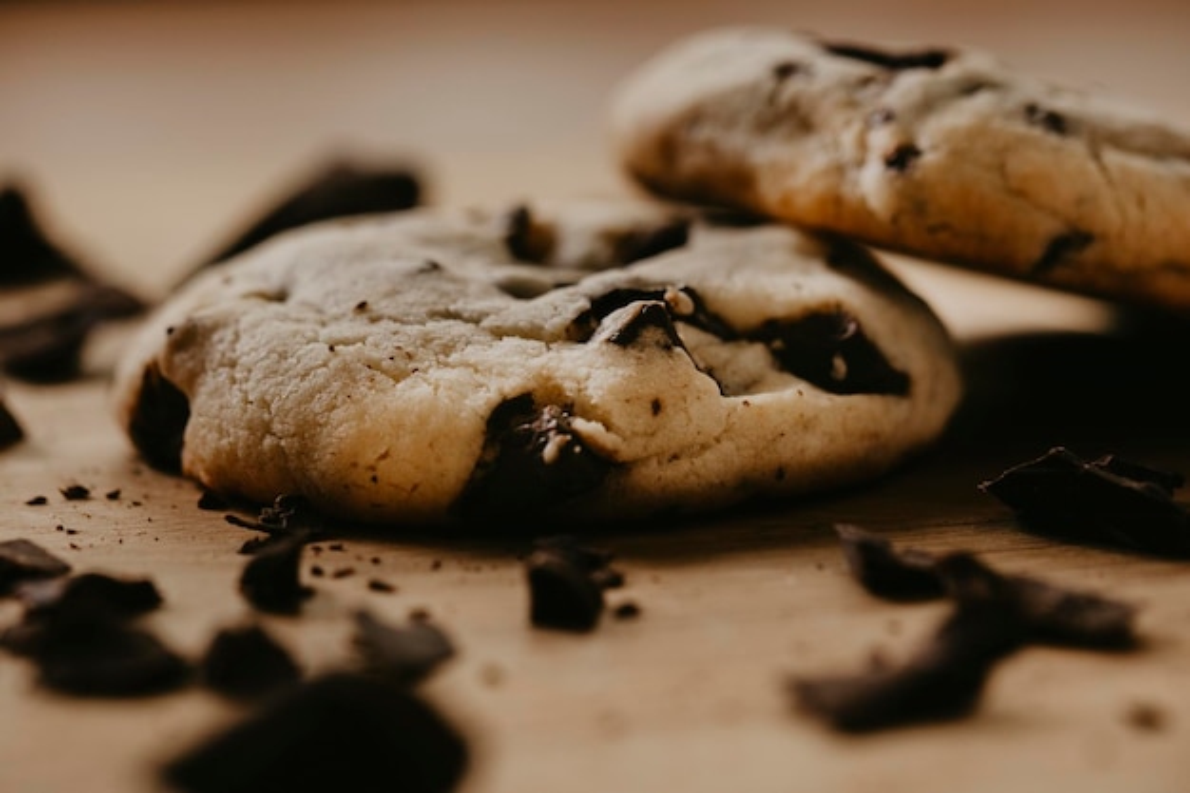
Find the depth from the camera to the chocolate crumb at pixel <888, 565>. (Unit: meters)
0.161
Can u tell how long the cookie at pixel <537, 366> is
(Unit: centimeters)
7.7
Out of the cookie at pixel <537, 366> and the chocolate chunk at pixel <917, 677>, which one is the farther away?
cookie
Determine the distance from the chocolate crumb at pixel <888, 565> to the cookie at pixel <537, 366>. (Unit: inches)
1.5
